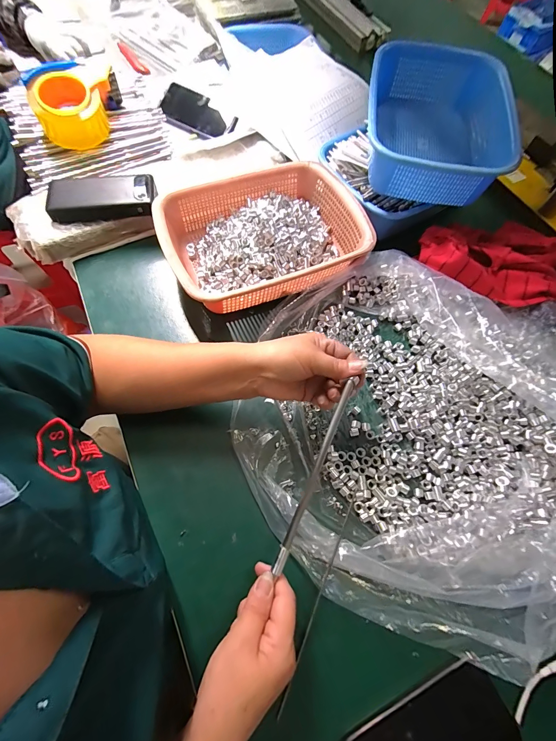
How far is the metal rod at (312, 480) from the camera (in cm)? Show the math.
Opposite edges: (354, 377), (274, 577)
Physical size ≈ 21.8 cm
Size in the image = sqrt((354 - 274)^2 + (577 - 377)^2) = 215 px
Focal length ≈ 310 px
Depth = focal length * physical size / size in the image = 310 * 21.8 / 215 = 31.4 cm
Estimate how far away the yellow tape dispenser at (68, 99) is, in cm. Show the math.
Opposite edges: (77, 65), (77, 151)
Physical size ≈ 14.1 cm
Size in the image = 151 - 65 = 86 px
Depth = focal length * physical size / size in the image = 310 * 14.1 / 86 = 50.8 cm
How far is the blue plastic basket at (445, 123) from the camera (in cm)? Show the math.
Opposite edges: (444, 45), (444, 205)
Physical size ≈ 24.8 cm
Size in the image = 205 - 45 = 160 px
Depth = focal length * physical size / size in the image = 310 * 24.8 / 160 = 48.0 cm
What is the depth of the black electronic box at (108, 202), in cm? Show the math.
Opposite edges: (46, 200), (157, 195)
Physical size ≈ 17.1 cm
Size in the image = sqrt((157 - 46)^2 + (200 - 195)^2) = 111 px
Depth = focal length * physical size / size in the image = 310 * 17.1 / 111 = 47.8 cm
